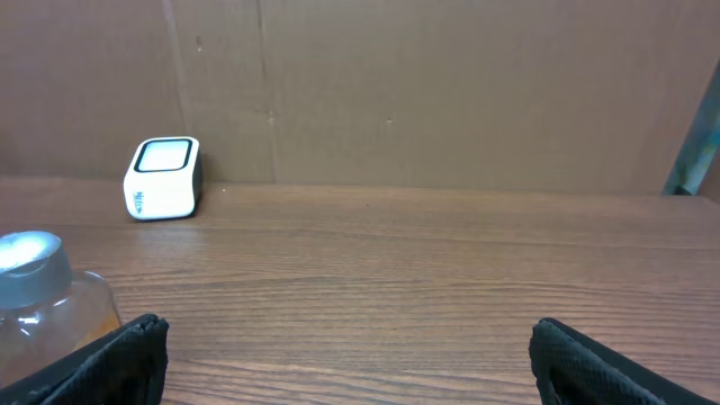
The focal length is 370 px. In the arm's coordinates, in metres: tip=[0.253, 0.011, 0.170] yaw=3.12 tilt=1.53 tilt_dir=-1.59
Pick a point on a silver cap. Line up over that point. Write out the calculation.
Silver cap: pixel (36, 275)
Going straight down, the gripper lands: below the image
Gap right in the image ≈ -0.146 m
Gap up in the image ≈ 0.063 m
Image right, in the arm's axes = (cos(yaw), sin(yaw)) = (cos(3.12), sin(3.12)) = (-1.000, 0.022)
Image up, in the arm's axes = (-sin(yaw), cos(yaw)) = (-0.022, -1.000)
Move = gap right * image right + gap up * image up = -0.146 * (-1.000, 0.022) + 0.063 * (-0.022, -1.000) = (0.145, -0.066) m
Goal = tip + move = (0.253, 0.011) + (0.145, -0.066) = (0.398, -0.055) m
Length of the move = sqrt(0.145^2 + (-0.066)^2) = 0.159 m
Lined up before the move (within 0.02 m)? 0.159 >= 0.02, so no
